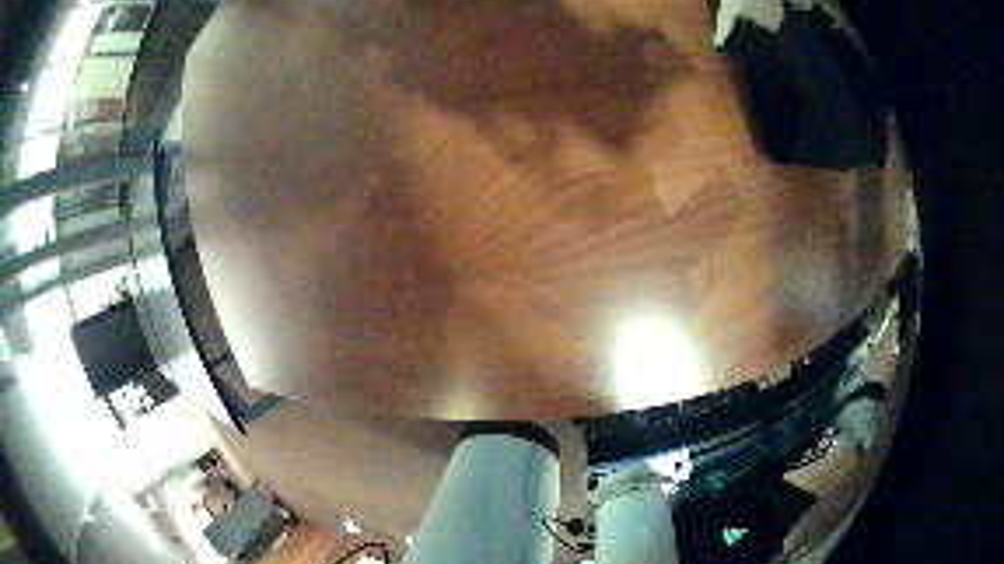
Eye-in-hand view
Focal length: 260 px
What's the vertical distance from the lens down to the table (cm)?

15 centimetres.

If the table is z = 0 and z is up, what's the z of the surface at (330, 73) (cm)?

0 centimetres.

